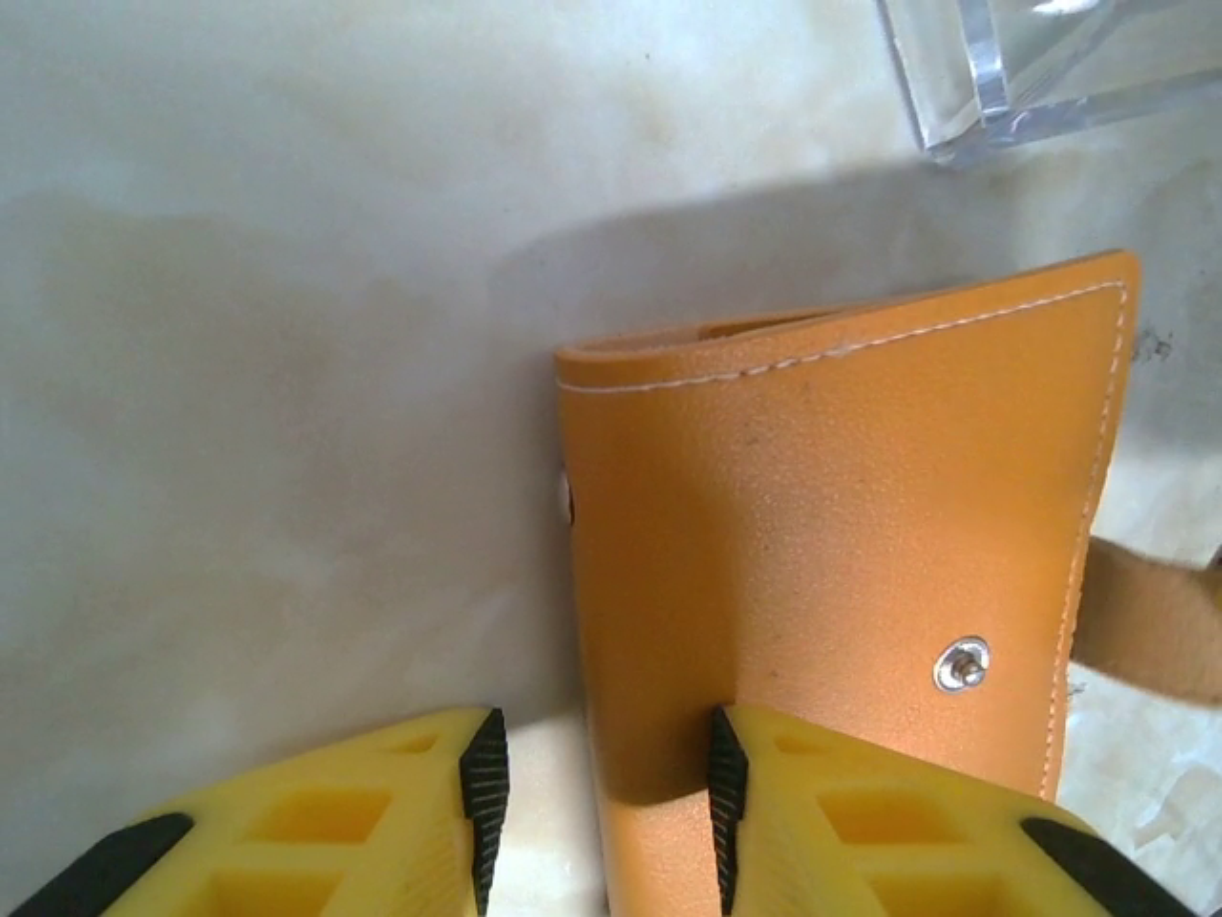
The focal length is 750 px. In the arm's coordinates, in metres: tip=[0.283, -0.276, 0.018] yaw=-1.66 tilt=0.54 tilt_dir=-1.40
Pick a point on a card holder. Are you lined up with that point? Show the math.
Card holder: pixel (841, 533)
Spot straight below the gripper: (604, 739)
Error right in the image ~ 0.025 m
Error up in the image ~ 0.027 m
Image right, in the arm's axes = (cos(yaw), sin(yaw)) = (cos(-1.66), sin(-1.66)) = (-0.089, -0.996)
Image up, in the arm's axes = (-sin(yaw), cos(yaw)) = (0.996, -0.089)
Move = error right * image right + error up * image up = 0.025 * (-0.089, -0.996) + 0.027 * (0.996, -0.089) = (0.025, -0.027) m
Target = tip + move = (0.283, -0.276) + (0.025, -0.027) = (0.308, -0.303) m
Length of the move = sqrt(0.025**2 + (-0.027)**2) = 0.037 m
Lined up (within 0.02 m)? 0.037 >= 0.02, so no
